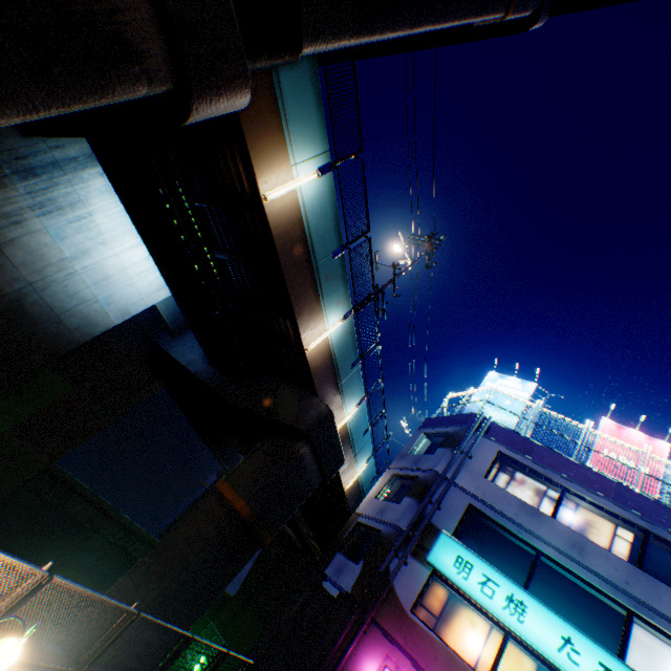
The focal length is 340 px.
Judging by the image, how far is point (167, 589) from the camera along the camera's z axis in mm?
9492

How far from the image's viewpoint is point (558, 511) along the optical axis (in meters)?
13.9

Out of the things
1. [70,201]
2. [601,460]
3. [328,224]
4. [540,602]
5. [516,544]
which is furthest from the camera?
[601,460]

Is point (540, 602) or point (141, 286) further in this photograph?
point (141, 286)

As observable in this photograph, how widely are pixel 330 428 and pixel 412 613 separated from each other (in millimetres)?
6828

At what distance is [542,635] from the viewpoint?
420 inches

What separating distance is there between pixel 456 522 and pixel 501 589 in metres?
2.44

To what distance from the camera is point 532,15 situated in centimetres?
1416

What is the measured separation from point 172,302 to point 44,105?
12835mm

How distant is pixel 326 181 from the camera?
9477 millimetres

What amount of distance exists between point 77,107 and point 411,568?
15749 millimetres

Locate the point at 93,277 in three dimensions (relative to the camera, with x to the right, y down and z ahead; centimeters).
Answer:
(-985, -237, 1368)

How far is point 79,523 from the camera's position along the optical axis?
19109 mm

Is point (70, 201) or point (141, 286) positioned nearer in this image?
point (70, 201)

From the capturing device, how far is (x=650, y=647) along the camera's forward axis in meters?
10.6

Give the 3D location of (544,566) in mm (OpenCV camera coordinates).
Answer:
(7851, 8678, 12594)

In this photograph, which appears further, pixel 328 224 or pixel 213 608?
pixel 213 608

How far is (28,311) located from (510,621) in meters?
20.1

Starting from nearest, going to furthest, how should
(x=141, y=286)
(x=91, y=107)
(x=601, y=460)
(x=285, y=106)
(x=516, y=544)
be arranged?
(x=91, y=107) < (x=285, y=106) < (x=516, y=544) < (x=141, y=286) < (x=601, y=460)

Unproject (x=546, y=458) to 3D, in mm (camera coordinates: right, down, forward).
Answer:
(9431, 5499, 14977)

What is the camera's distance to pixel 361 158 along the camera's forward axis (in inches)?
392

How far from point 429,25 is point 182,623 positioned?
19309 millimetres

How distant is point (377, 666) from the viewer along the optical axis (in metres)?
10.8
